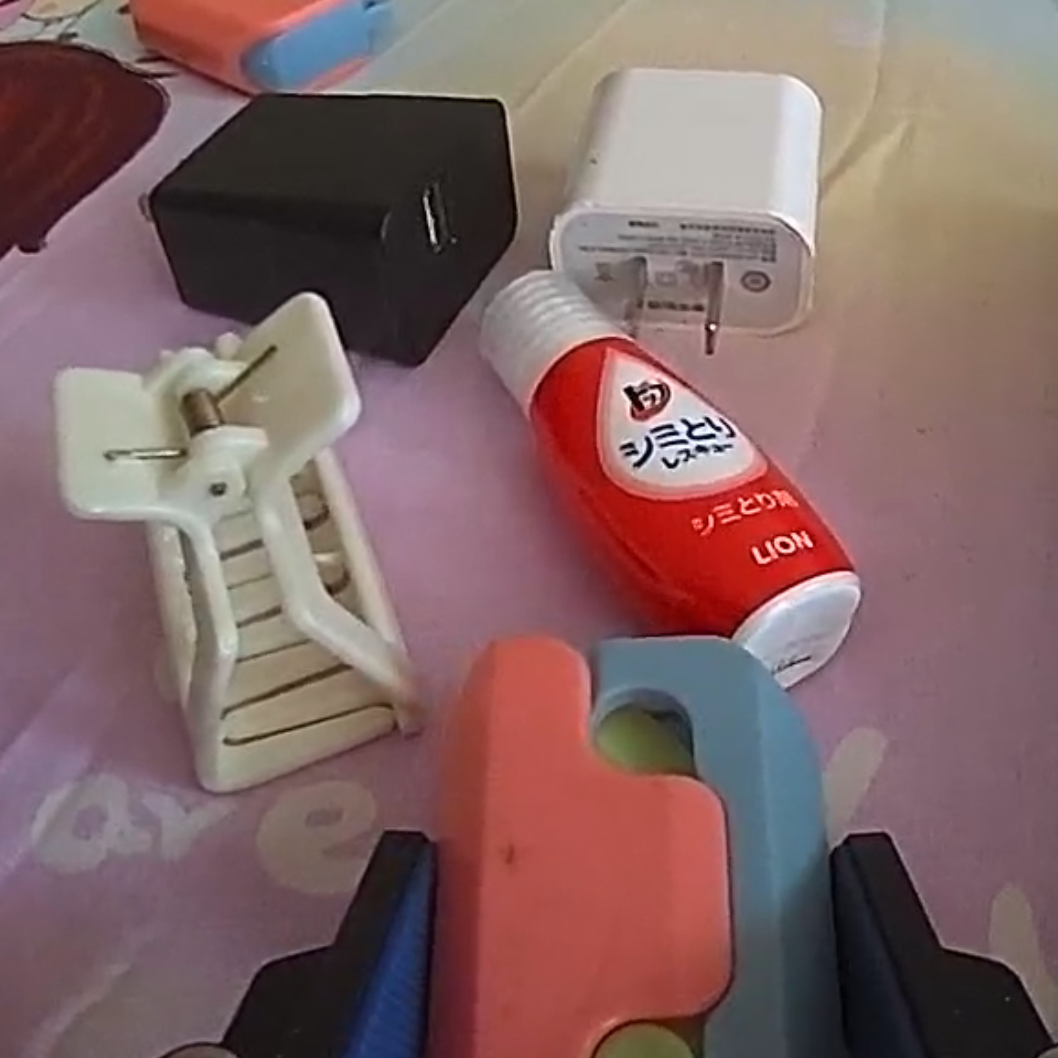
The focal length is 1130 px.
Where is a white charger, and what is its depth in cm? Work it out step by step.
Pixel: (689, 213)
Endpoints: (564, 202), (815, 216)
Size in pixels = √((815 − 564)² + (216 − 202)²) = 251 px
Real size ≈ 3.9 cm
Distance = focal length × real size / size in pixels = 1130 × 3.9 / 251 = 17.6 cm
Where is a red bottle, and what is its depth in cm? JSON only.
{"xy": [689, 509], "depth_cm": 13.8}
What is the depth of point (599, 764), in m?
0.115
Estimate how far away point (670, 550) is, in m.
0.135
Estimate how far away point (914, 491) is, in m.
0.161
